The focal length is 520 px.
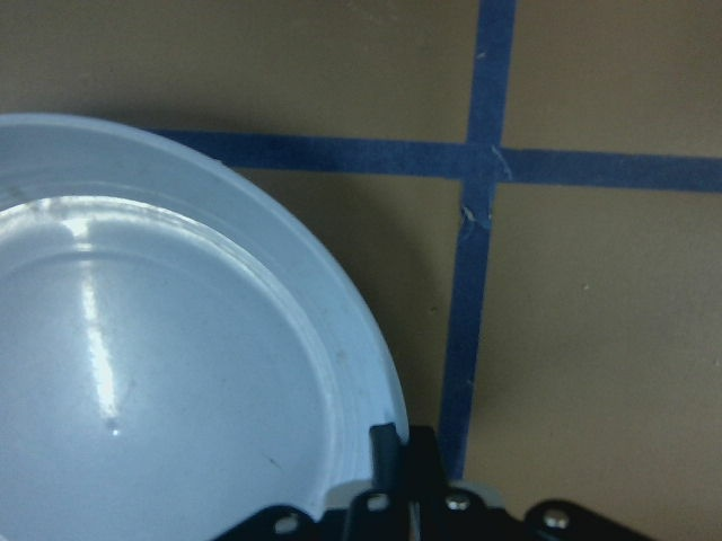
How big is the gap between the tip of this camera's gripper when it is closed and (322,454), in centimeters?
2.6

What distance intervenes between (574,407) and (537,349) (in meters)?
0.024

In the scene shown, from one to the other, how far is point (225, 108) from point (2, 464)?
0.141 metres

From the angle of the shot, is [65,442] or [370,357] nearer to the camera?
[370,357]

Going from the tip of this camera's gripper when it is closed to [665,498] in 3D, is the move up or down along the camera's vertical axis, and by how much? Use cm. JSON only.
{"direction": "down", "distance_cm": 1.9}

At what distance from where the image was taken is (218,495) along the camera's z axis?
175mm

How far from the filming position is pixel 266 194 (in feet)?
0.469

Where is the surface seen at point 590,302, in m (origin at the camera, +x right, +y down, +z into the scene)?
(0.069, 0.010, 0.160)

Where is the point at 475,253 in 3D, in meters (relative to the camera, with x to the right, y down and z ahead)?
(0.034, -0.005, 0.158)

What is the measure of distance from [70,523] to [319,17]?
0.184 meters

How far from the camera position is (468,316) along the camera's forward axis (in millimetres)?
163

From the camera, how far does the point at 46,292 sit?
16.1 centimetres

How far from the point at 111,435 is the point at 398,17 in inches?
6.15

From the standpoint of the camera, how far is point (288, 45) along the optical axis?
0.146 metres

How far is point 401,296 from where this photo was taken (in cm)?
16.3

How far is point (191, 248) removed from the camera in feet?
0.507

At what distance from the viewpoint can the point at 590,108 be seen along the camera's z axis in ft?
0.481

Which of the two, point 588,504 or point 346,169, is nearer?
point 346,169

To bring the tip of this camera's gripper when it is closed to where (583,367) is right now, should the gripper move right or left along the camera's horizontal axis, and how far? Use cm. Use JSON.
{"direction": "right", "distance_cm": 5.8}

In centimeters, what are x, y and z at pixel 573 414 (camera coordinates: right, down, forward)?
(6.8, 4.7, 17.0)

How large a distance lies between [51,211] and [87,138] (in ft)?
0.101

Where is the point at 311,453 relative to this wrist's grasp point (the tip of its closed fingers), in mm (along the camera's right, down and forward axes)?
(-28, 1, 8)

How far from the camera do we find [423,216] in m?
0.156

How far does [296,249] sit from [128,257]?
5.3 centimetres

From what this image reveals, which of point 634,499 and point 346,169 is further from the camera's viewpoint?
point 634,499
